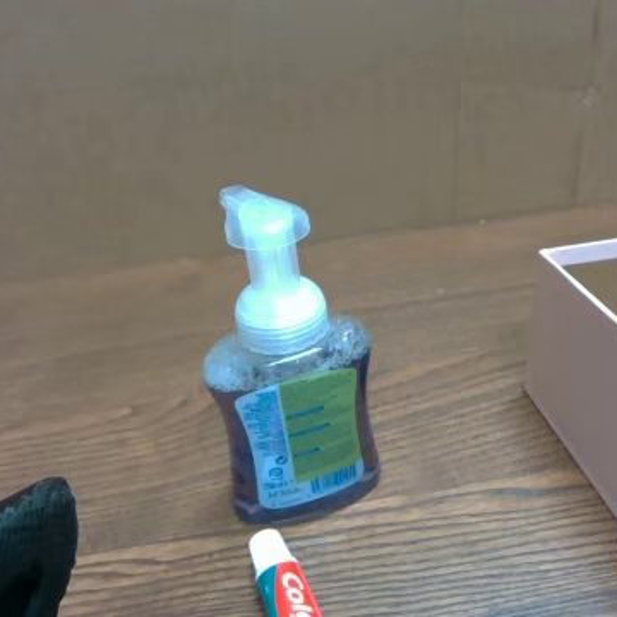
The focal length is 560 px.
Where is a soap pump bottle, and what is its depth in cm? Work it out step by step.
Location: (285, 367)
Endpoints: (206, 357), (369, 348)
Span in pixels = √((369 - 206)² + (357 - 348)²) = 163 px
True span ≈ 7.7 cm
Distance from the camera = focal length · true span / span in pixels = 560 · 7.7 / 163 = 26.5 cm
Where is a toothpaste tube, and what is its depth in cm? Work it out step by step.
Location: (276, 592)
Endpoints: (260, 588), (300, 569)
Span in pixels = √((300 - 260)² + (588 - 569)²) = 44 px
True span ≈ 2.0 cm
Distance from the camera = focal length · true span / span in pixels = 560 · 2.0 / 44 = 25.5 cm
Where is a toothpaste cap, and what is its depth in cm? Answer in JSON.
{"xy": [269, 549], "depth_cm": 26.4}
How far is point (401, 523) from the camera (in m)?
0.293
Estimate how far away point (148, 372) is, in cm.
43.0
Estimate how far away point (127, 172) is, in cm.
55.7
